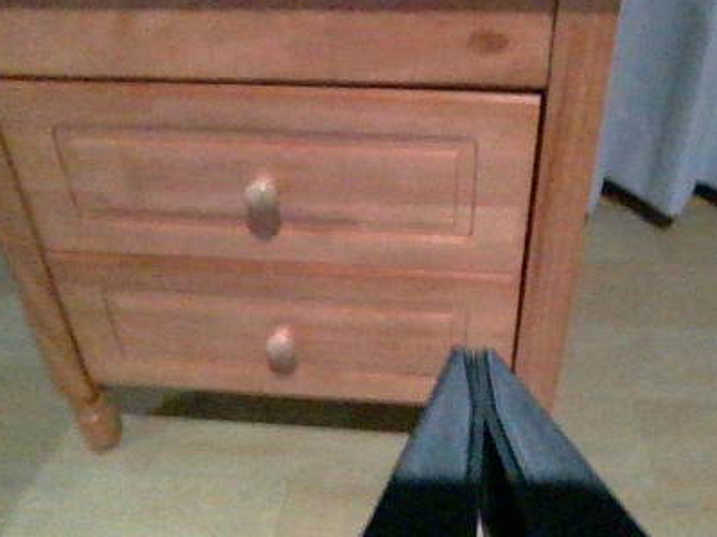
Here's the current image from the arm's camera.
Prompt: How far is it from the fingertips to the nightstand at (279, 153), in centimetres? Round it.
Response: 42 cm

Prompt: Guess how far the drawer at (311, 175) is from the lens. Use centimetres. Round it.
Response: 51 cm

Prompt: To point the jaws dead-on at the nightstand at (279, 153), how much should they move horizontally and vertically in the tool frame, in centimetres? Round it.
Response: 10 cm to the left; 15 cm down

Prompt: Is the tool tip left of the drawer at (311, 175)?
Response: nope

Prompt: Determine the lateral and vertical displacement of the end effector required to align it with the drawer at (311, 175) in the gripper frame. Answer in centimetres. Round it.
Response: 8 cm to the left; 16 cm down

